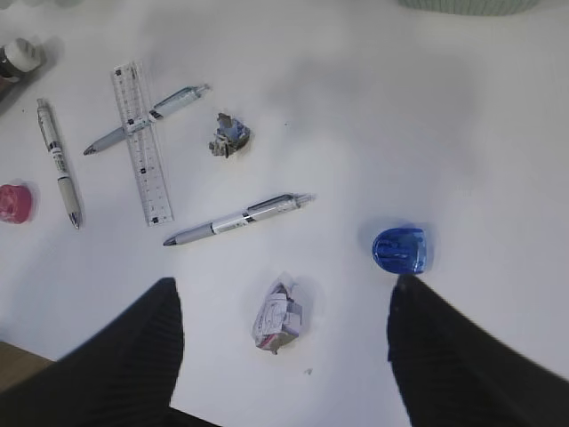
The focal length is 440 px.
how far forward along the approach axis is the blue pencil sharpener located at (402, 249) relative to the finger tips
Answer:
189 mm forward.
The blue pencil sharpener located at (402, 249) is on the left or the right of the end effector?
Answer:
Pretty sure it's right.
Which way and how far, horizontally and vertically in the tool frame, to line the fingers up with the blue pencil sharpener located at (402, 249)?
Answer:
The gripper should go 97 mm right and 105 mm down.
